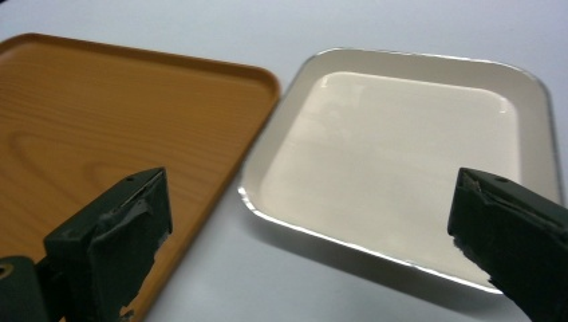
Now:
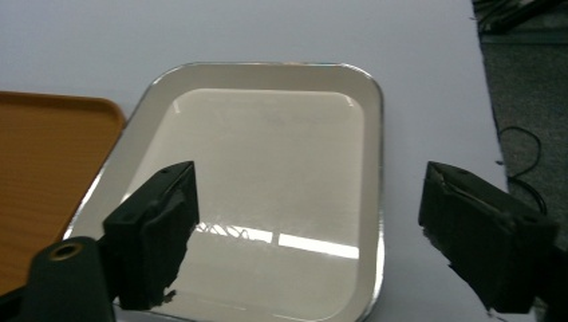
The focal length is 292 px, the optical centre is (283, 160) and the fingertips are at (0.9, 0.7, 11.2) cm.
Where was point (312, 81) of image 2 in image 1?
[460, 76]
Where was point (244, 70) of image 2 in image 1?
[394, 58]
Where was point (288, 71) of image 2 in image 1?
[435, 64]
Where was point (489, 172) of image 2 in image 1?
out of view
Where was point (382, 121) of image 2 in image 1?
[552, 122]
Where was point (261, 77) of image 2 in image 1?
[409, 66]
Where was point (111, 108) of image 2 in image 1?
[269, 76]
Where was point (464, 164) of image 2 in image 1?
out of view
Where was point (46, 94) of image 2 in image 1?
[209, 59]
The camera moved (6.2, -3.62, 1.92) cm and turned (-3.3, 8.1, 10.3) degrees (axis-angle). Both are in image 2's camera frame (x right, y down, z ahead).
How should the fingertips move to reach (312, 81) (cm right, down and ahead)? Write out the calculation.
Same point in image 1: (460, 76)
Lens distortion: small
Without the rotation = (460, 76) rotated by (3.3, -8.1, -10.3) degrees = (393, 38)
Disparity in x = 393 - 312 = 81 px
Pixels from centre = 393 - 283 = 110 px
Depth = (focal length * move right - pixels from centre * move ahead) / disparity = (292 * 6.2 - 110 * 1.92) / 81 = (1810.4 - 211.2) / 81 = 1599.2 / 81 = 19.7 cm
Right of the camera = (x - centre x) * depth / focal length = (312 - 283) * 19.7 / 292 = 2.0 cm
Down from the camera = (y - centre y) * depth / focal length = (81 - 160) * 19.7 / 292 = -5.3 cm
Offset = (right, down, depth) - fingertips = (2.0, -5.3, 19.7) - (0.9, 0.7, 11.2) = (1.1, -6.0, 8.5) cm
If I closed now, would that point be between the fingertips? no
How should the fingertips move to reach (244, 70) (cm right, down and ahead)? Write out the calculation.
Same point in image 1: (394, 58)
Lens distortion: small
Without the rotation = (394, 58) rotated by (3.3, -8.1, -10.3) degrees = (330, 29)
Disparity in x = 330 - 244 = 86 px
Pixels from centre = 330 - 283 = 47 px
Depth = (focal length * move right - pixels from centre * move ahead) / disparity = (292 * 6.2 - 47 * 1.92) / 86 = (1810.4 - 90.24) / 86 = 1720.16 / 86 = 20.0 cm
Right of the camera = (x - centre x) * depth / focal length = (244 - 283) * 20.0 / 292 = -2.7 cm
Down from the camera = (y - centre y) * depth / focal length = (70 - 160) * 20.0 / 292 = -6.2 cm
Offset = (right, down, depth) - fingertips = (-2.7, -6.2, 20.0) - (0.9, 0.7, 11.2) = (-3.6, -6.9, 8.8) cm
If I closed now, would that point be between the fingertips? no
